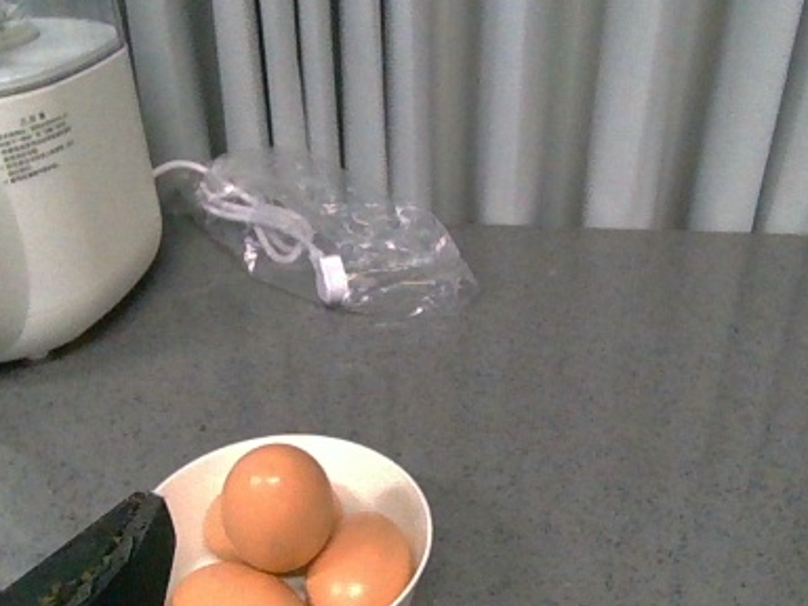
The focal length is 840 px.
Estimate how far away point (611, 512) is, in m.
0.40
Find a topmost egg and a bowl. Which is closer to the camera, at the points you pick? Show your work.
Topmost egg: at (280, 510), depth ~ 32.4 cm
Bowl: at (369, 480), depth ~ 37.0 cm
Compare the depths: 32.4 < 37.0
Closer: topmost egg
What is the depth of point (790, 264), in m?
0.64
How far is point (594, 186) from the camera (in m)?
0.70
